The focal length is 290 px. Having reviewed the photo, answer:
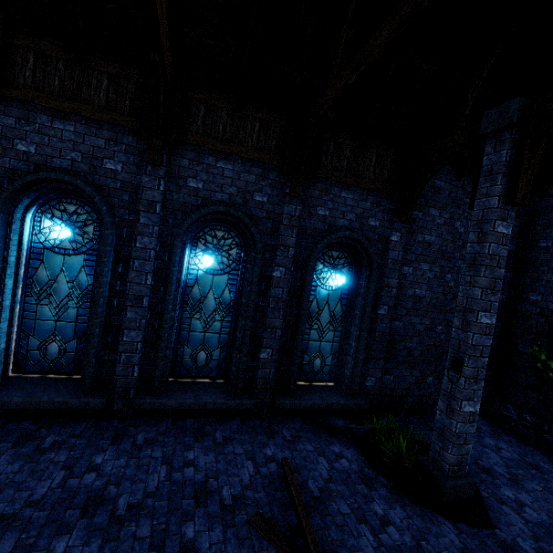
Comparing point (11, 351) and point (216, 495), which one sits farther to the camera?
point (11, 351)

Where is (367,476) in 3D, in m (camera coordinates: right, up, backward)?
(1.73, -3.81, -5.61)

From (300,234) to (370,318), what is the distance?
296cm

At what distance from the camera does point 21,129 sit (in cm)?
527

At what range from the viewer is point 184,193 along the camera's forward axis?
6128 mm

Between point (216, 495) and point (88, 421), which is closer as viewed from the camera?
point (216, 495)

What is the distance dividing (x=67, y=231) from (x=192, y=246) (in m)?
2.45

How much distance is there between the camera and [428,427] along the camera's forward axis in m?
7.86

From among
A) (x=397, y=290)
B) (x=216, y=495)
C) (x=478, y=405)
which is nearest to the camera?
(x=216, y=495)

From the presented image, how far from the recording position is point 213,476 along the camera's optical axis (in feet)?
16.5

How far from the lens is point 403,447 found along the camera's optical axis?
5.73m

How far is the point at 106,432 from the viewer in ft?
18.8

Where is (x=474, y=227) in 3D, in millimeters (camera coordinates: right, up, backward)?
(3589, 888, -5223)

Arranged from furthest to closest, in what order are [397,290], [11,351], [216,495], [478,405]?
1. [397,290]
2. [11,351]
3. [478,405]
4. [216,495]

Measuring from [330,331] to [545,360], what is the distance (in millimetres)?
5967

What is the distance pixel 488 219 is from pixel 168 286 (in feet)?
19.9

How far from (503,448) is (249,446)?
6484 millimetres

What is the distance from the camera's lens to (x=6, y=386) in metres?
5.61

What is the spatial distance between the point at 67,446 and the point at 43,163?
5116mm

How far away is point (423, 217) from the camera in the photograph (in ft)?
25.7

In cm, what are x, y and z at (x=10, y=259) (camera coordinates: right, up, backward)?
(-488, 32, -541)

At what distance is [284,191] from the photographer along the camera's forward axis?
22.0 feet

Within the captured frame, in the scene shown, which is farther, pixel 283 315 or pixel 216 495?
pixel 283 315
